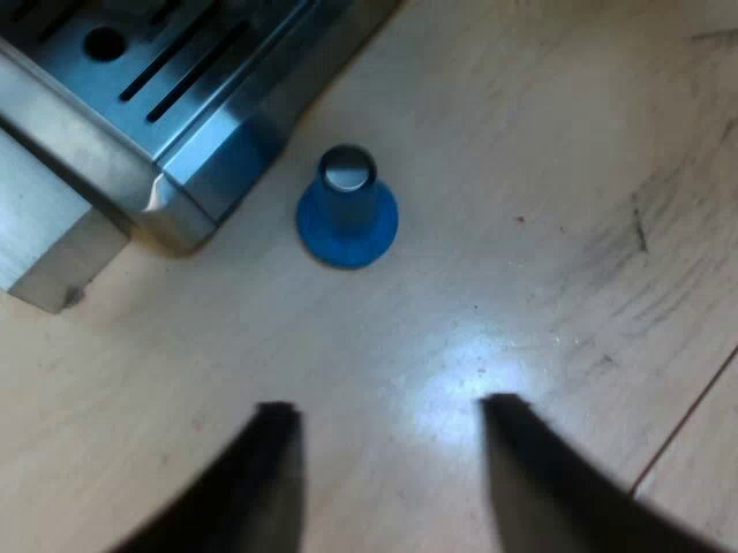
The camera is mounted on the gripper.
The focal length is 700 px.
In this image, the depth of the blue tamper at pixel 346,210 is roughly 30 centimeters.
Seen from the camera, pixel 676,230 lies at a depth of 36 centimeters.
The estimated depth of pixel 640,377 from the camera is 34 centimeters.
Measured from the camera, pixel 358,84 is 37 centimeters away.
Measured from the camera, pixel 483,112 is 37 centimeters away.
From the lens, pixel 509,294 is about 35 centimeters away.
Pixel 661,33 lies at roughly 39 centimeters from the camera.
